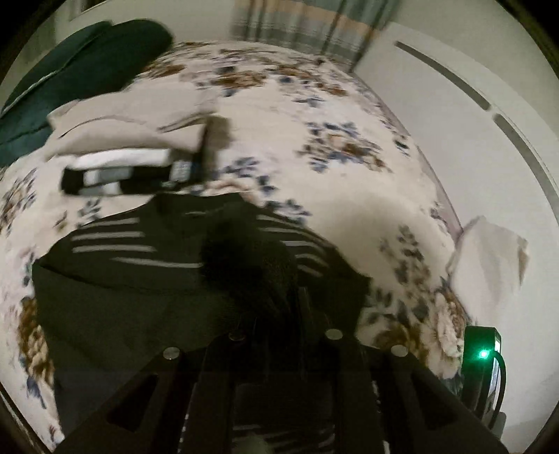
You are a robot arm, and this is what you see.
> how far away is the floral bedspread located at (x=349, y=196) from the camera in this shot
344 mm
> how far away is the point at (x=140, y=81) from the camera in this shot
411 mm
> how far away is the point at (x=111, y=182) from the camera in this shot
245 mm
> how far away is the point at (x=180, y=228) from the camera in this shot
258 mm
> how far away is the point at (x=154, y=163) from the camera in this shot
258 mm
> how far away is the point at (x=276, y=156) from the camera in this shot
349 mm
